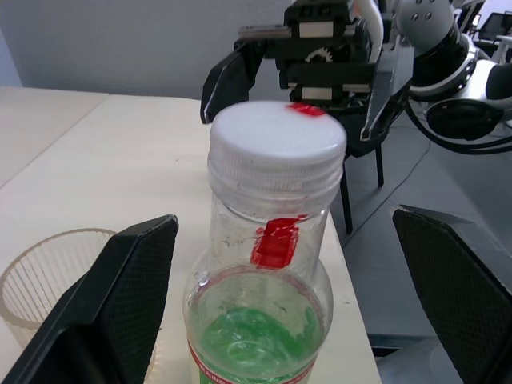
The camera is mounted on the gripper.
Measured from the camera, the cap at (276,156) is 7.2 centimetres away.
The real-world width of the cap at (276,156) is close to 3.6 centimetres.
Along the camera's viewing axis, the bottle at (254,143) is 7.5 centimetres out.
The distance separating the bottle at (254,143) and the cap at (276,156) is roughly 0.7 centimetres.
